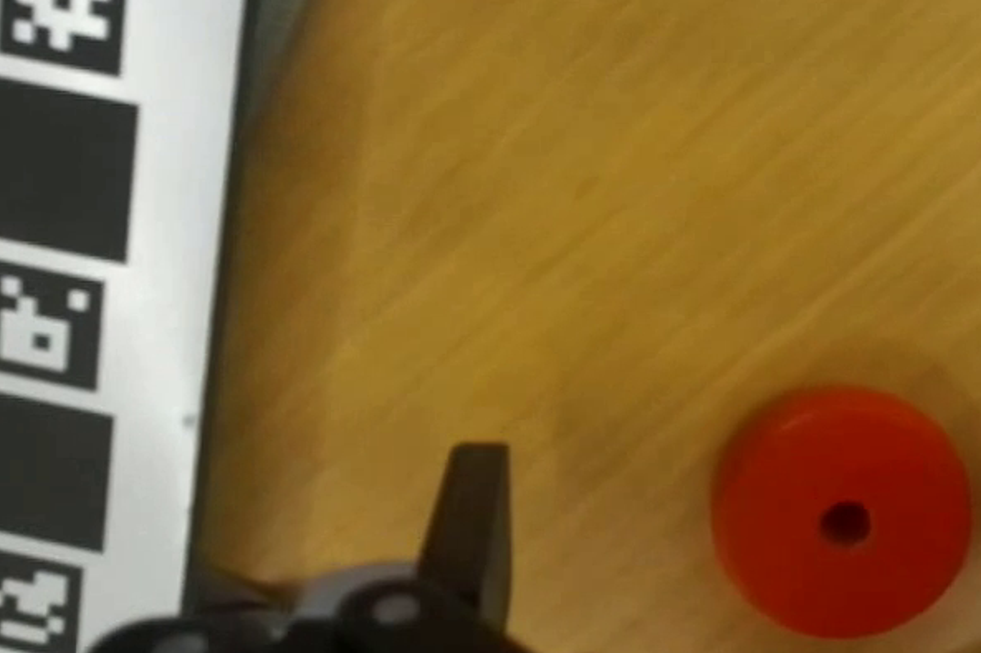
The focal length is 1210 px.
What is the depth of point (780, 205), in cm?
16.7
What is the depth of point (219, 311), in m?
0.15
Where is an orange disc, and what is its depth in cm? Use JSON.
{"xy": [813, 478], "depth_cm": 16.9}
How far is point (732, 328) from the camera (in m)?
0.17
